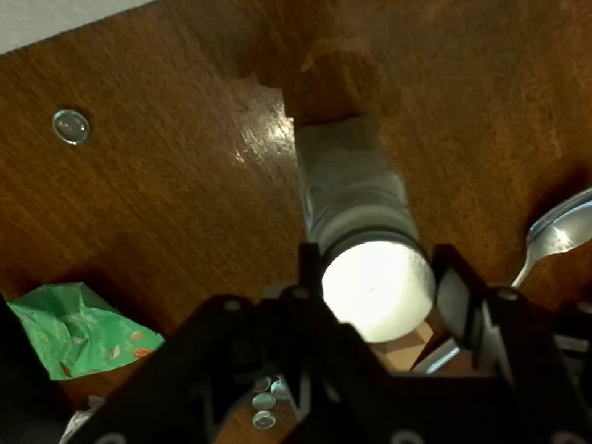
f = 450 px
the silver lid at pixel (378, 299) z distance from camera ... 15.6cm.
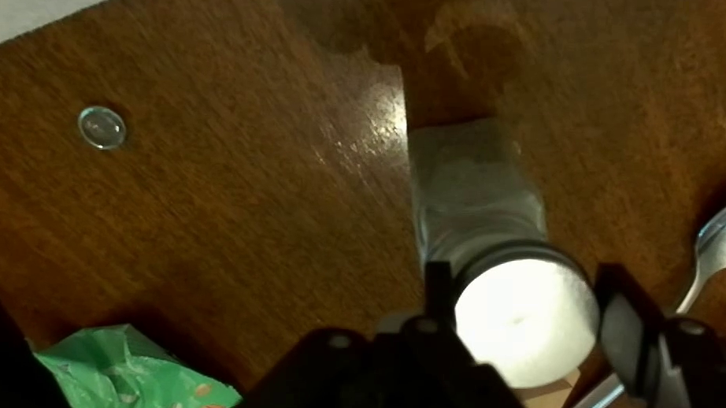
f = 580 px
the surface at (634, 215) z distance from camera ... 27.1cm.
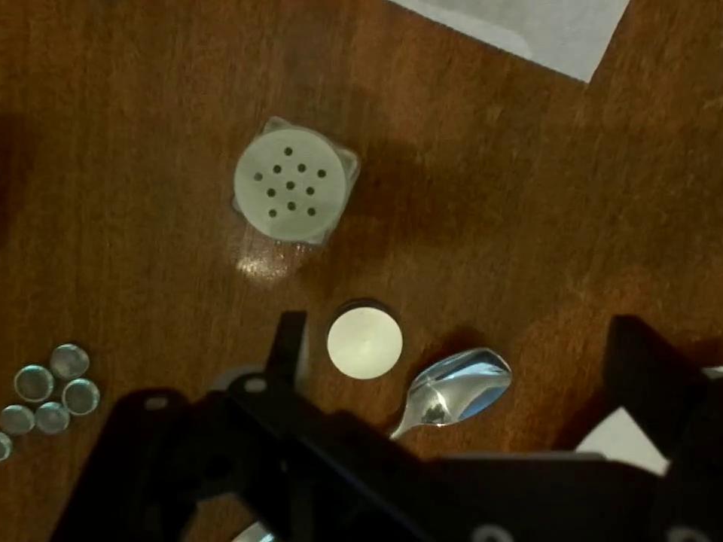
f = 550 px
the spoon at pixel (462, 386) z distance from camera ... 30.0cm.
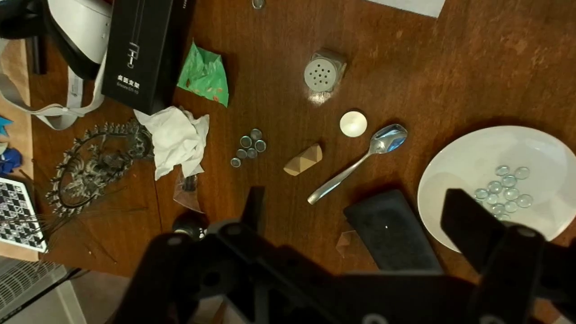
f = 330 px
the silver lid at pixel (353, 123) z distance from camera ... 51.1cm.
